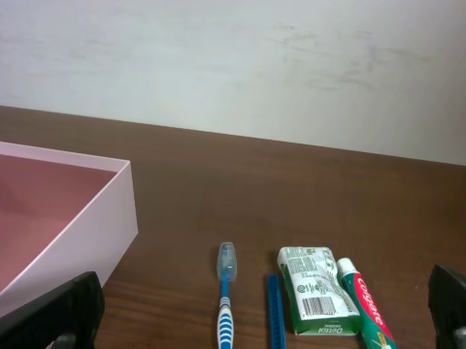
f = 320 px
- Knock the toothpaste tube at pixel 376,333 into the toothbrush at pixel 227,261: which way does the toothbrush at pixel 227,261 go on camera, right or left? Answer in JSON.
- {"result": "left"}
- If the arm must approach the toothbrush at pixel 227,261 from the side without crossing over the toothpaste tube at pixel 376,333 in the image, should it come from the left or right? Answer in JSON.
- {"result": "left"}
